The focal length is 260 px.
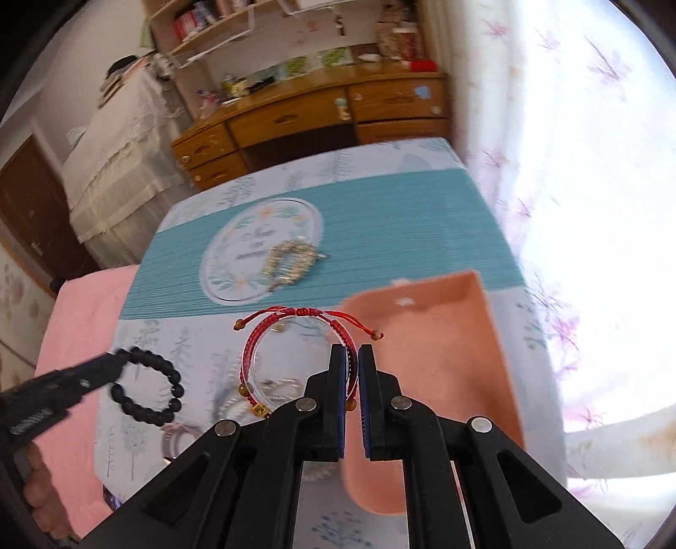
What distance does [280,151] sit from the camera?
0.93 metres

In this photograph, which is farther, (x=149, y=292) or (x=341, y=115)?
(x=341, y=115)

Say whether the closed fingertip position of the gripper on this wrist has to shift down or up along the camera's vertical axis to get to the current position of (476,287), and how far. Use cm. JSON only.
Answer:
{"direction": "up", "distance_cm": 3.9}

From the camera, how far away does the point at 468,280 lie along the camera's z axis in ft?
0.72

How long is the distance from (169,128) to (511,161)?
146.0 cm

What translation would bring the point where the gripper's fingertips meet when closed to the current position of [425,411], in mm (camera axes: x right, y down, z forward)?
(22, 0, -60)

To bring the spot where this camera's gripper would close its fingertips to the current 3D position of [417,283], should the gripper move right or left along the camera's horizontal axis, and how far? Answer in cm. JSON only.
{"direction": "right", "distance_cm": 5.8}

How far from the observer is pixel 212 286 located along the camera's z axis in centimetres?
33.9

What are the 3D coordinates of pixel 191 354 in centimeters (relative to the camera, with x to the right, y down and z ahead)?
(-20.4, 8.4, 28.3)

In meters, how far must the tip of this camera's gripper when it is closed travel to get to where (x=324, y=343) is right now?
0.13

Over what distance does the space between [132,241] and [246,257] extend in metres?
1.58

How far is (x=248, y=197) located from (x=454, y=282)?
0.41 meters

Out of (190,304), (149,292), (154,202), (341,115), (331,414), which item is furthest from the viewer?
(154,202)

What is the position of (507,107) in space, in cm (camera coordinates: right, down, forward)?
(28.8, -33.4, 31.4)

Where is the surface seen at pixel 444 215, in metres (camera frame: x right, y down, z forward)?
(0.125, -0.099, 0.315)

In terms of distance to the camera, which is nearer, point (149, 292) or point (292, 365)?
point (292, 365)

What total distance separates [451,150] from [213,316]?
0.48m

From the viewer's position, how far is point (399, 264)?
28.8 centimetres

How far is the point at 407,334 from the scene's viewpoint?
0.24 meters

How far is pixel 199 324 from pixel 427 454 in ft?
1.11

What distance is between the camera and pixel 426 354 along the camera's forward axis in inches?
8.82

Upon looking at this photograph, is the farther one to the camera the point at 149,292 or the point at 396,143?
the point at 396,143

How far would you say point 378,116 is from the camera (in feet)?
2.53

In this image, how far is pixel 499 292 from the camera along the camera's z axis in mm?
241

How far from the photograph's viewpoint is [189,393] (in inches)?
9.95

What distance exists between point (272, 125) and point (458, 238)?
89.5cm

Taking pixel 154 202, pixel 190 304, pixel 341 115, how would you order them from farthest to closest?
1. pixel 154 202
2. pixel 341 115
3. pixel 190 304
